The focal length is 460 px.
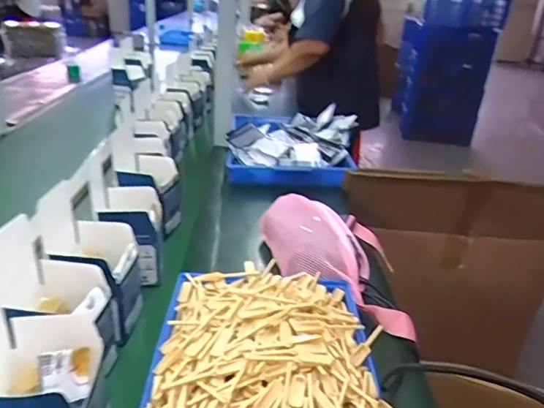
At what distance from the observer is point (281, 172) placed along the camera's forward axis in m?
1.001

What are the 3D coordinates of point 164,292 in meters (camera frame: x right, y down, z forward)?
(-0.159, 0.131, 0.680)

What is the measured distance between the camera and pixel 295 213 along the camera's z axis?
0.791 meters

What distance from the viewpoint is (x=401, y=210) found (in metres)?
1.080

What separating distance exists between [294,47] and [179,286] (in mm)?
1186

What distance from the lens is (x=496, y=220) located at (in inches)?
42.74

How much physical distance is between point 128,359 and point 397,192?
0.656m

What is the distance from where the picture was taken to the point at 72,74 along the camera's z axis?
1.982 m

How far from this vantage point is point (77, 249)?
60.1cm

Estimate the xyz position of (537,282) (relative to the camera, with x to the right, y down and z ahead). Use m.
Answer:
(0.724, 0.214, 1.259)

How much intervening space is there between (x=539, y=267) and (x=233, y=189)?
84.8cm

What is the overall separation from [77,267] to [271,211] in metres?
0.380

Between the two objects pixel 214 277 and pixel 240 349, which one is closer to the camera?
pixel 240 349

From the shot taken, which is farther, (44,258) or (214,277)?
(214,277)

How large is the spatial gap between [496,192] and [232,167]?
22.02 inches

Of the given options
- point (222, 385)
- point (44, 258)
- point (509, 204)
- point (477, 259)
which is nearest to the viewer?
point (222, 385)

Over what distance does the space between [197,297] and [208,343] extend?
3.70 inches

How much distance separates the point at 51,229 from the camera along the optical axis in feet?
1.927

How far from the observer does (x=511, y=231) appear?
3.703 feet

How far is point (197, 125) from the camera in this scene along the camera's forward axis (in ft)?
4.519

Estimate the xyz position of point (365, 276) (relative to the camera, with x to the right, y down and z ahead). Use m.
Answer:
(0.135, 0.105, 0.671)

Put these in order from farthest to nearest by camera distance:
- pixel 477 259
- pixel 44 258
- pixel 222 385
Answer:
pixel 477 259, pixel 44 258, pixel 222 385

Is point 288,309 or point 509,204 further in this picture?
point 509,204
